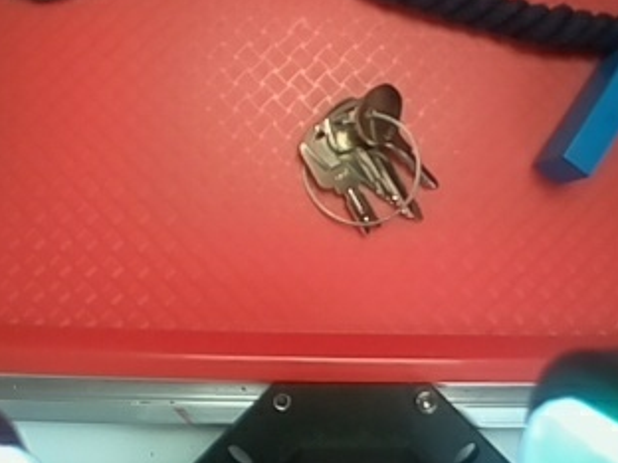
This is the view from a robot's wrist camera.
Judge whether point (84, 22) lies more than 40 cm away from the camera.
No.
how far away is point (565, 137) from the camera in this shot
27.0 cm.
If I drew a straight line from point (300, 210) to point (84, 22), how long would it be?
12.7 cm.
